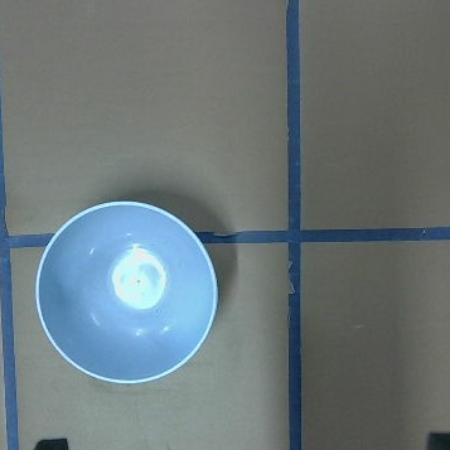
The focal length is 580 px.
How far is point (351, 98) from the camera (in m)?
0.453
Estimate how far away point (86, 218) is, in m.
0.433
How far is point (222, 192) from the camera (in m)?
0.470
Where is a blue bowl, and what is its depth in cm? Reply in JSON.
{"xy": [126, 286], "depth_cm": 47.9}
